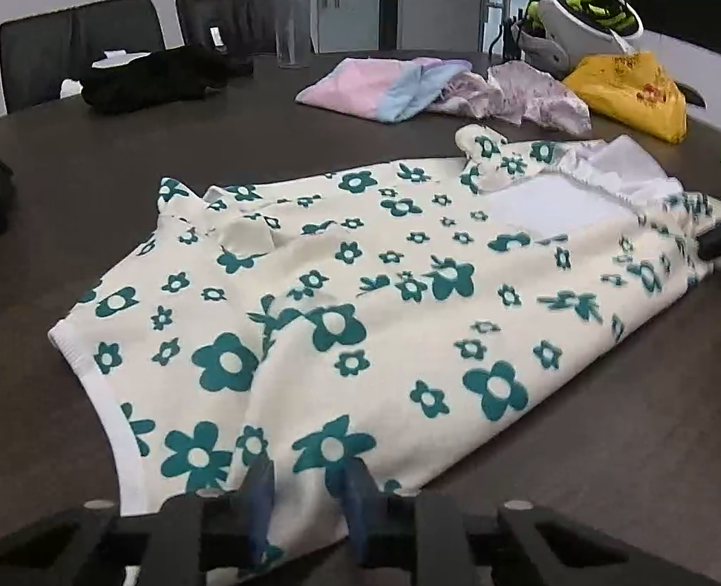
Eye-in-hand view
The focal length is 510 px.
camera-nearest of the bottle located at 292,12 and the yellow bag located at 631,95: the yellow bag
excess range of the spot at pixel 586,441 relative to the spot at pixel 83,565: 13.5cm
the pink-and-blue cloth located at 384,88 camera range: 60.4cm
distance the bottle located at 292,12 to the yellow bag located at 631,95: 63.0cm
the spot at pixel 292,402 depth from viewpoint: 18.0cm
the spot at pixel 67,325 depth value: 22.2cm
